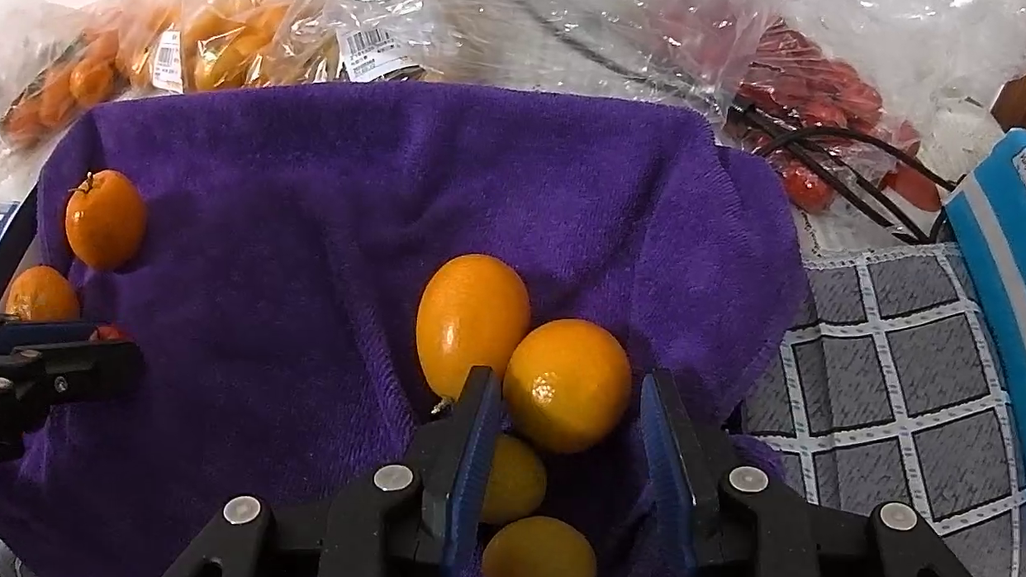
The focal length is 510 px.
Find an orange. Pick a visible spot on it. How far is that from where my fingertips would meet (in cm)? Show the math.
Where the fingertips would meet: at (576, 393), depth: about 12.9 cm
Orange: at (567, 383), depth: about 11.7 cm
Forward = object depth - fingertip depth = 11.7 - 12.9 = -1.2 cm
Right of the fingertips: about -0.2 cm
Down from the fingertips: about -0.6 cm
Distance = sqrt(forward^2 + right^2 + down^2) = sqrt((-1.2)^2 + (-0.2)^2 + (-0.6)^2) = 1.4 cm
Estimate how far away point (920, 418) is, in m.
0.137
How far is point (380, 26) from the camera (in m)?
0.200
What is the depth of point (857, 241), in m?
0.185
